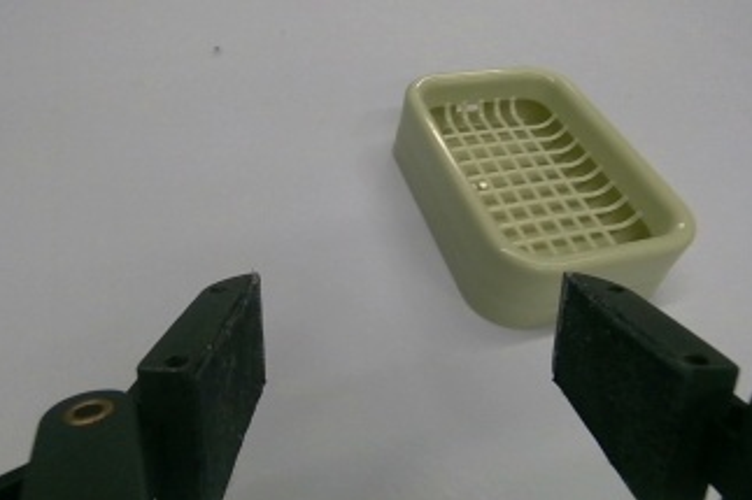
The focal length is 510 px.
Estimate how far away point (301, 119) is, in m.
0.259
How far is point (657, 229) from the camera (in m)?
0.194
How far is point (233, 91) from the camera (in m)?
0.269
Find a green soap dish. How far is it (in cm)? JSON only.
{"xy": [545, 203], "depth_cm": 20.8}
